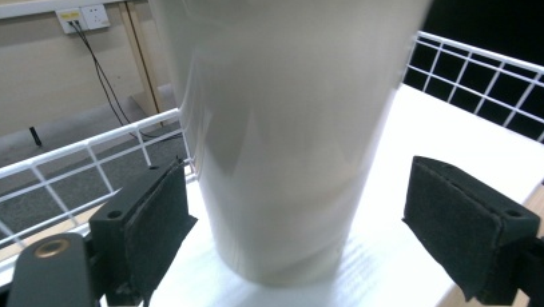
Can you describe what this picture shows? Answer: A pale, glossy, cup-like object stands on a white surface between two black gripper fingers, with white wire mesh around it and a wall outlet with dark cables in the background.
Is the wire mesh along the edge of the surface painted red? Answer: No, the wire mesh is white.
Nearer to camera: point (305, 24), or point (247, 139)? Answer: Point (305, 24).
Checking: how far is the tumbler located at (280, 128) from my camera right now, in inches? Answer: 3 inches.
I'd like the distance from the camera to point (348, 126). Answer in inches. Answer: 4 inches.
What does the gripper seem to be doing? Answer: It seems to be moving in to grasp, or letting go of, a pale cup-like object that is between its fingers.
